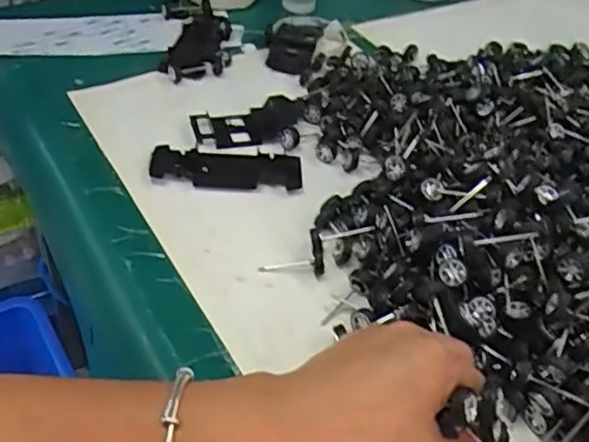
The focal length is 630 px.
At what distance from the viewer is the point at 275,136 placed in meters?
0.56

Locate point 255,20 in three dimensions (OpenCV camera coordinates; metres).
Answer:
(-0.046, -0.236, 0.743)

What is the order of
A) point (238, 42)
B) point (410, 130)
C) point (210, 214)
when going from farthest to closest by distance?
point (238, 42) > point (410, 130) > point (210, 214)

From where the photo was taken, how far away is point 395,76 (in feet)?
2.10

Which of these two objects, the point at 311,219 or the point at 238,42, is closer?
the point at 311,219

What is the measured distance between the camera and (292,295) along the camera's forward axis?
44.7 centimetres

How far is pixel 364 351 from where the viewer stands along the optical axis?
1.079 feet

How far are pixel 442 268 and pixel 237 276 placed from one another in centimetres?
14.2

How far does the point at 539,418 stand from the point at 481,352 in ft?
0.17

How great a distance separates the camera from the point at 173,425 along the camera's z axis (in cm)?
30.1

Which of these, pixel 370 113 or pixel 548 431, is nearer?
pixel 548 431

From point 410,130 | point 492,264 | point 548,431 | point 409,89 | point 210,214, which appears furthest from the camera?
point 409,89

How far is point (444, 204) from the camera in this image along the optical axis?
478mm

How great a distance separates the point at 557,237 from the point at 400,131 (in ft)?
0.58

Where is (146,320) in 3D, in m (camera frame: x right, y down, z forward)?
(-0.099, 0.067, 0.421)

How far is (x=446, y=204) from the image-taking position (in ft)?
1.56

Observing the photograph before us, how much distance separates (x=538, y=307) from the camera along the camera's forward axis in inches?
15.84

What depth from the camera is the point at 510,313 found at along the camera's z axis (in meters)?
0.41

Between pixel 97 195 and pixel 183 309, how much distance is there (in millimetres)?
130

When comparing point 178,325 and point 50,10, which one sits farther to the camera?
point 50,10

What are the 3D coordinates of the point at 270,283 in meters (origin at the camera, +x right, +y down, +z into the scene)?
(-0.018, 0.044, 0.454)

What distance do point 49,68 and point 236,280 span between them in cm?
33.9

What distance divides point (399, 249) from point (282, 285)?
0.285ft
